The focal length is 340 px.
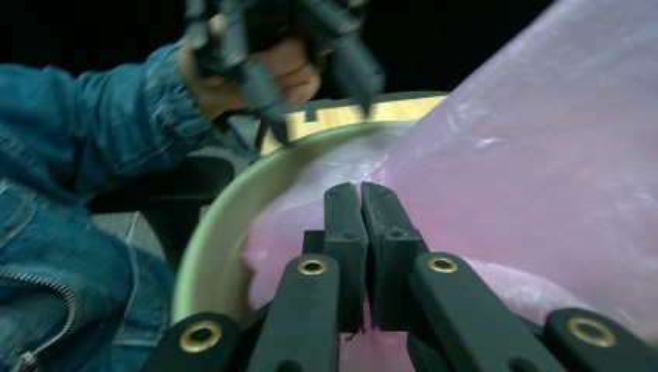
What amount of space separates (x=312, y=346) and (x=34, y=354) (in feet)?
0.83

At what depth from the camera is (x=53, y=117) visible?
0.31 metres

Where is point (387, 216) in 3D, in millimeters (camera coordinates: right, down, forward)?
(15, 8, 86)

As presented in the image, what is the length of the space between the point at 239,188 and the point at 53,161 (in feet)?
0.79

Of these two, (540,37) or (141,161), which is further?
(141,161)

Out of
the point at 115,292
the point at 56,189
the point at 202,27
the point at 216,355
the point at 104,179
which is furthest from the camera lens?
the point at 104,179

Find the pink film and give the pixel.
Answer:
(543, 155)

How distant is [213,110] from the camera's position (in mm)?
297

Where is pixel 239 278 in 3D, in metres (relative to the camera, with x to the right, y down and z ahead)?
(-0.051, 0.053, 0.194)

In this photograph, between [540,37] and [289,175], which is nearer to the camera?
[540,37]

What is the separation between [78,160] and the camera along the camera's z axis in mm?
339

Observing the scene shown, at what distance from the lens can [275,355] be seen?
48 mm

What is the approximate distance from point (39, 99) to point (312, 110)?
36.4cm

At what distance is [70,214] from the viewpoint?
317mm

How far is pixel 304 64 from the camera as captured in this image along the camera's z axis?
0.24 metres

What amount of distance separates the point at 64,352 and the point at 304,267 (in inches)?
10.49

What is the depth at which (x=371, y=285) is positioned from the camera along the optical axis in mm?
82

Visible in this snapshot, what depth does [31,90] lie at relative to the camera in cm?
30.4
